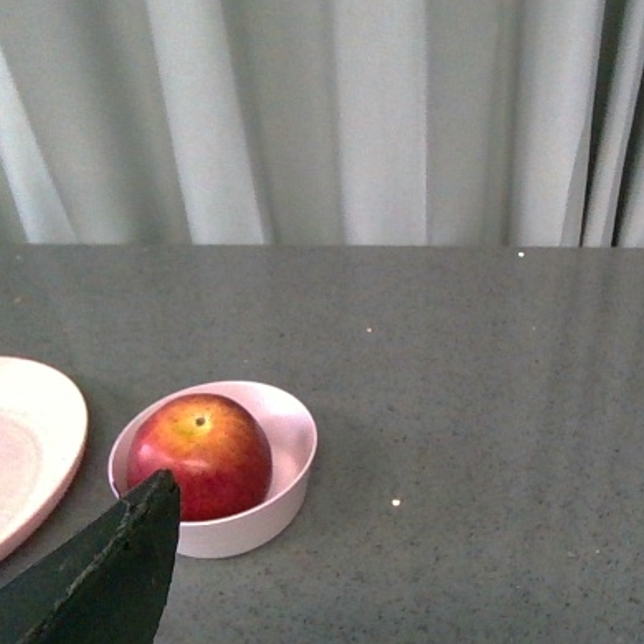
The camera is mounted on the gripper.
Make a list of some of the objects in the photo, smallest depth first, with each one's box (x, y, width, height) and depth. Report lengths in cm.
1. red apple: [127, 393, 145, 127], 35.4 cm
2. pink bowl: [107, 381, 210, 177], 41.9 cm

